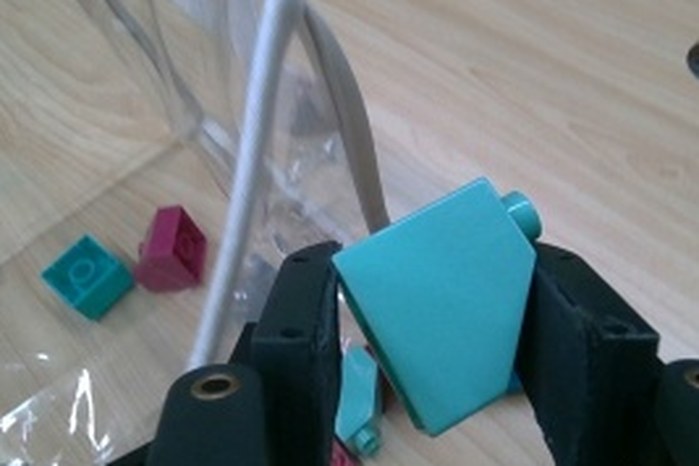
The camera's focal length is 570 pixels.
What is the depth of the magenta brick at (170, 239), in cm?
30.5
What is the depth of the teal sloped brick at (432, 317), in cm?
9.0
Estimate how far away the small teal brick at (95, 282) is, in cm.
30.5
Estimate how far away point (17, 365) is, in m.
0.295
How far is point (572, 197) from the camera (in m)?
0.307
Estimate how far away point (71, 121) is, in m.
0.386
